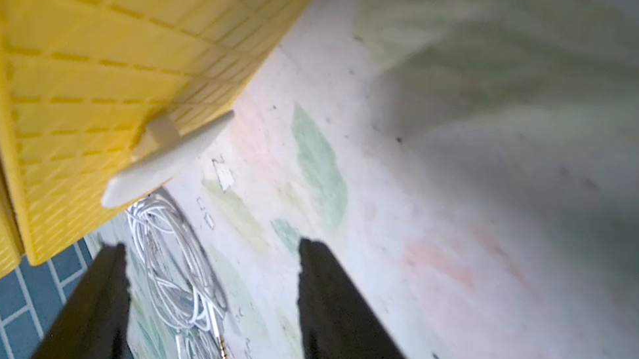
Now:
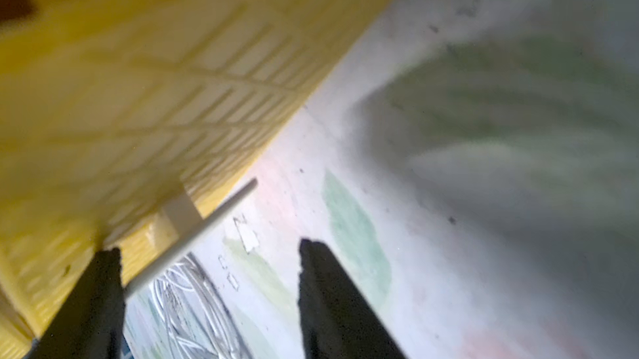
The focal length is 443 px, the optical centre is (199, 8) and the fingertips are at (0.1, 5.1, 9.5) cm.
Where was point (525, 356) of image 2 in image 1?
[453, 256]
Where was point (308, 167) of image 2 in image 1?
[280, 103]
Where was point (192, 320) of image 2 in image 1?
[170, 264]
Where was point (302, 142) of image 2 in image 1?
[276, 79]
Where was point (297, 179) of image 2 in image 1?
[270, 115]
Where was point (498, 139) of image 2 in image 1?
[438, 62]
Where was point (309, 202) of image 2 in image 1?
[280, 136]
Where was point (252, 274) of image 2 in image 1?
[227, 211]
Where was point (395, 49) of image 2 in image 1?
out of view
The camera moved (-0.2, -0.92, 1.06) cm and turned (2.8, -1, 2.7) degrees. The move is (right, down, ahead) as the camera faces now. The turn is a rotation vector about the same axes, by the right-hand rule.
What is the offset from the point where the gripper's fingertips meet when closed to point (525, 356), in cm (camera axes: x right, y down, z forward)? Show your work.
Same point in image 1: (453, 256)
Lens distortion: small
Without the rotation = (453, 256) rotated by (-2.8, 1, -2.7) degrees = (483, 275)
Shift in y = 275 - 356 = -81 px
Pixels from centre = 275 - 8 = 267 px
Depth = (focal length * move down - pixels from centre * move ahead) / shift = (443 * (-0.92) - 267 * 1.06) / (-81) = (-407.56 - 283.02) / (-81) = -690.58 / (-81) = 8.5 cm
Right of the camera ≈ 6.3 cm
Down from the camera ≈ 6.3 cm
From the fingertips = (right, down, depth) - fingertips = (6.3, 6.3, 8.5) - (0.1, 5.1, 9.5) = (6.2, 1.2, -1.0) cm
Between the fingers? no
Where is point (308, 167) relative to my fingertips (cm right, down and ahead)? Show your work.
Same point in image 1: (280, 103)
Lens distortion: small
Without the rotation = (280, 103) rotated by (-2.8, 1, -2.7) degrees = (294, 122)
Shift in y = 122 - 167 = -45 px
Pixels from centre = 122 - 8 = 114 px
Depth = (focal length * move down - pixels from centre * move ahead) / shift = (443 * (-0.92) - 114 * 1.06) / (-45) = (-407.56 - 120.84) / (-45) = -528.4 / (-45) = 11.7 cm
Right of the camera ≈ 2.9 cm
Down from the camera ≈ 3.9 cm
From the fingertips = (right, down, depth) - fingertips = (2.9, 3.9, 11.7) - (0.1, 5.1, 9.5) = (2.8, -1.2, 2.2) cm
Between the fingers? no
